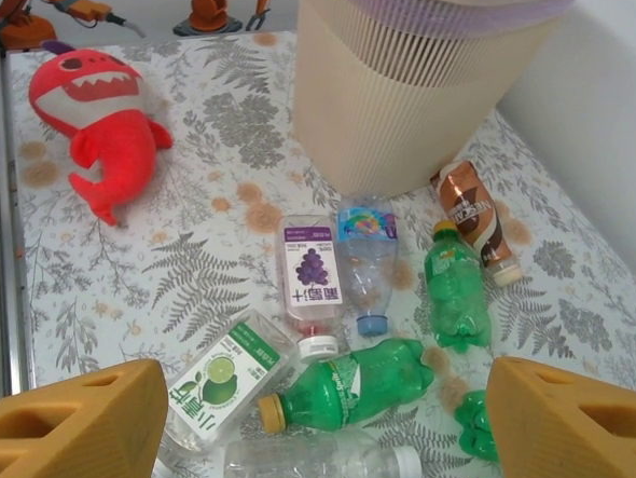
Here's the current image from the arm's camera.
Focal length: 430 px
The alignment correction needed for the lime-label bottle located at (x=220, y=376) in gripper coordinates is 9.1 centimeters to the left and 21.0 centimeters down.
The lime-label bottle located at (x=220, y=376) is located 30.7 centimeters from the end effector's fingertips.
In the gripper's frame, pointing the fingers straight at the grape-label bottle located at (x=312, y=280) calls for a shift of 1.3 centimeters to the left and 17.2 centimeters down.
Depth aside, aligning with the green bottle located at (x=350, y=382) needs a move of 2.2 centimeters to the right and 21.3 centimeters down.
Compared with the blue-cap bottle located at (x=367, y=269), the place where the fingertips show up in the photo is lower.
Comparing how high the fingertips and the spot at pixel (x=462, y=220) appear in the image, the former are lower.
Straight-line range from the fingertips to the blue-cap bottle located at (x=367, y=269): 36.8 centimeters.
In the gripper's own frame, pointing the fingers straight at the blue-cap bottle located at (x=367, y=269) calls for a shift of 4.5 centimeters to the right and 17.4 centimeters down.
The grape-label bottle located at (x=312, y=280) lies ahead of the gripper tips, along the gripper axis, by 29.8 centimeters.
